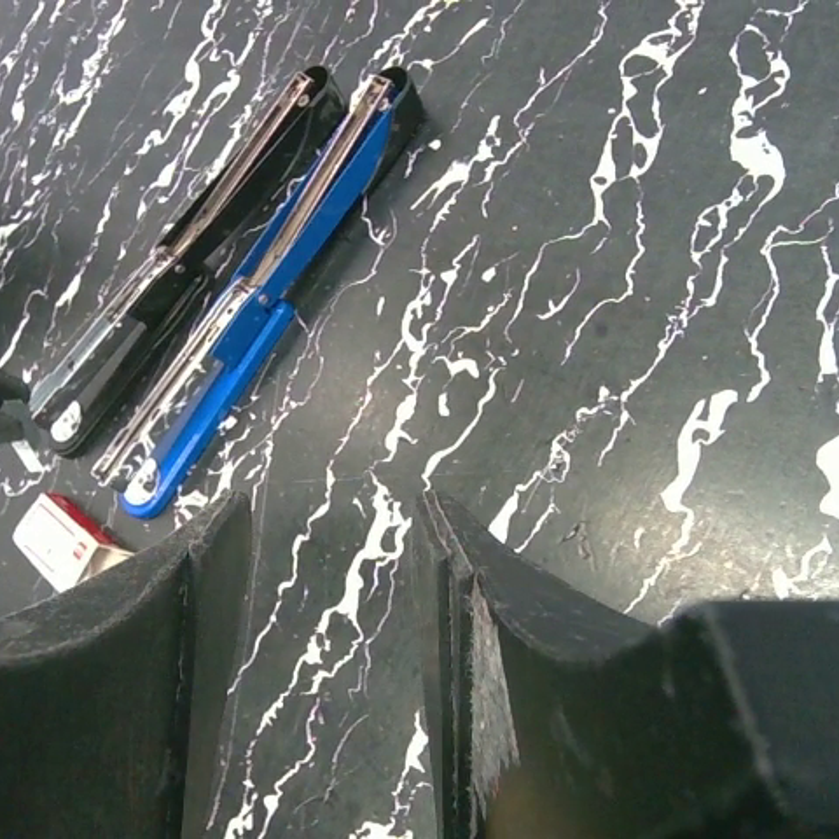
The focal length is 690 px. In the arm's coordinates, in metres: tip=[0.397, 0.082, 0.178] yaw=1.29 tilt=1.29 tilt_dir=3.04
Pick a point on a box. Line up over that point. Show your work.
Box: at (70, 533)
Going straight down, the gripper lands at: (535, 587)
Gap right in the image ≈ -0.269 m
Gap up in the image ≈ 0.046 m
Image right, in the arm's axes = (cos(yaw), sin(yaw)) = (cos(1.29), sin(1.29)) = (0.277, 0.961)
Image up, in the arm's axes = (-sin(yaw), cos(yaw)) = (-0.961, 0.277)
Move = gap right * image right + gap up * image up = -0.269 * (0.277, 0.961) + 0.046 * (-0.961, 0.277) = (-0.119, -0.246) m
New position = tip + move = (0.397, 0.082) + (-0.119, -0.246) = (0.278, -0.164) m
Length of the move = sqrt((-0.119)^2 + (-0.246)^2) = 0.273 m
Lined up already (within 0.02 m)? 0.273 >= 0.02, so no
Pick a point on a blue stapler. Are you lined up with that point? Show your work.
Blue stapler: at (263, 298)
Going straight down, the gripper lands at: (535, 587)
Gap right in the image ≈ -0.128 m
Gap up in the image ≈ 0.160 m
Image right, in the arm's axes = (cos(yaw), sin(yaw)) = (cos(1.29), sin(1.29)) = (0.277, 0.961)
Image up, in the arm's axes = (-sin(yaw), cos(yaw)) = (-0.961, 0.277)
Move = gap right * image right + gap up * image up = -0.128 * (0.277, 0.961) + 0.160 * (-0.961, 0.277) = (-0.189, -0.079) m
New position = tip + move = (0.397, 0.082) + (-0.189, -0.079) = (0.208, 0.003) m
Length of the move = sqrt((-0.189)^2 + (-0.079)^2) = 0.205 m
Lined up (within 0.02 m)? 0.205 >= 0.02, so no
